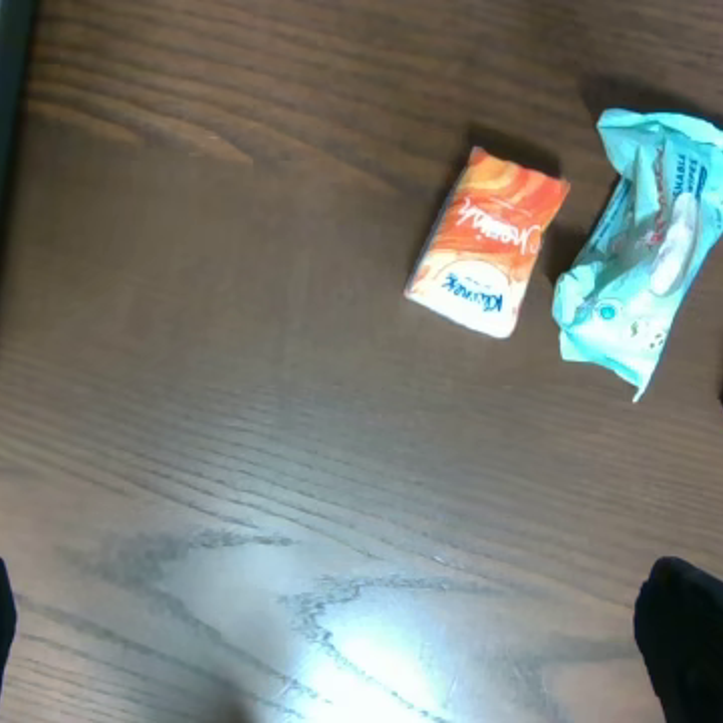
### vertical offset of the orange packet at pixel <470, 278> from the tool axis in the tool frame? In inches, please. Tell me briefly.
Shift 0.8 inches down.

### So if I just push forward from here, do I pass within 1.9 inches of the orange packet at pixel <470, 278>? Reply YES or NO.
NO

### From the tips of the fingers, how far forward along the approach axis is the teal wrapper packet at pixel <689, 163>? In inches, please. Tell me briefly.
Something like 8.3 inches.

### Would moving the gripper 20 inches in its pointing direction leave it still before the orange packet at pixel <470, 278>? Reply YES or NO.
NO

